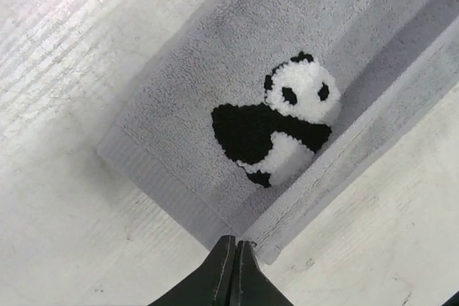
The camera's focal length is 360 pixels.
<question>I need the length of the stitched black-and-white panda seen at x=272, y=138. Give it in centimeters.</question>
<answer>~6.6 centimeters.</answer>
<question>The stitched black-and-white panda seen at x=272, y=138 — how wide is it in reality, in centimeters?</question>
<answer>~4.3 centimeters.</answer>
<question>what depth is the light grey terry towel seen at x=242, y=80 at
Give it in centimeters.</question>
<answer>~17.7 centimeters.</answer>
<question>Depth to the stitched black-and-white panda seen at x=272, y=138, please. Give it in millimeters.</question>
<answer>~187 millimeters.</answer>
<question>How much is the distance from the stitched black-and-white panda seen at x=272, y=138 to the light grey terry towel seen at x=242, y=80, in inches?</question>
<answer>~1.3 inches.</answer>
